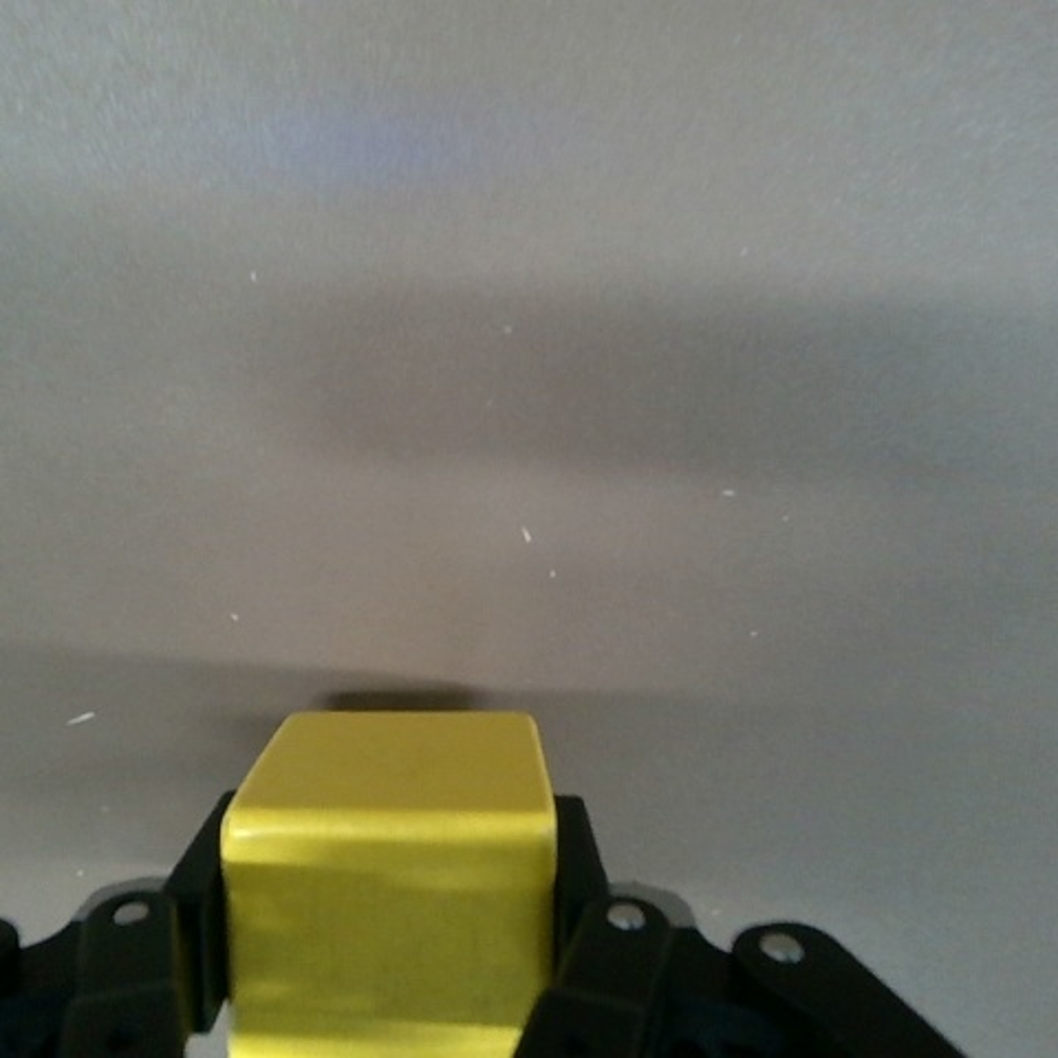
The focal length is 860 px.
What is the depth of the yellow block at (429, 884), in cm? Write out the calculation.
Physical size ≈ 4.8 cm
Endpoints: (228, 884), (552, 884)
Apparent size = 552 - 228 = 324 px
Depth = focal length * physical size / apparent size = 860 * 4.8 / 324 = 12.7 cm
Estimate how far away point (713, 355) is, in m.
0.159
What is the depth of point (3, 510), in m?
0.167
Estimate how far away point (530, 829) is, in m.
0.127
